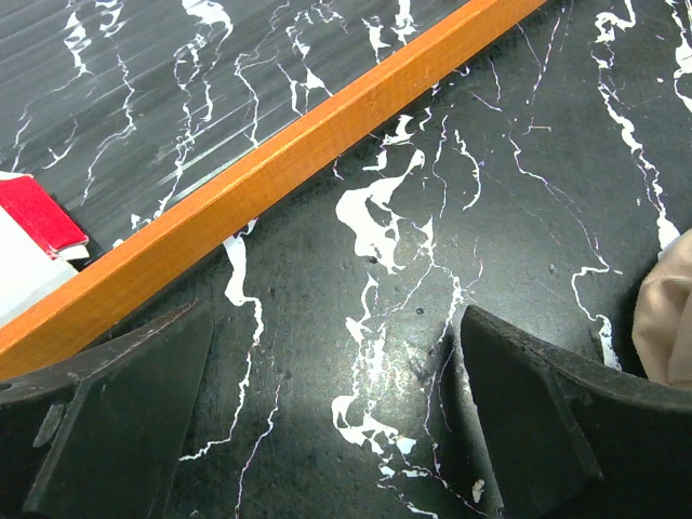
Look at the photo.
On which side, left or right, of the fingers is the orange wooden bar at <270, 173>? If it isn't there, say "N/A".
Left, no doubt.
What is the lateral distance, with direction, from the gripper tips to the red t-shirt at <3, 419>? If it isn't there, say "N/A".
N/A
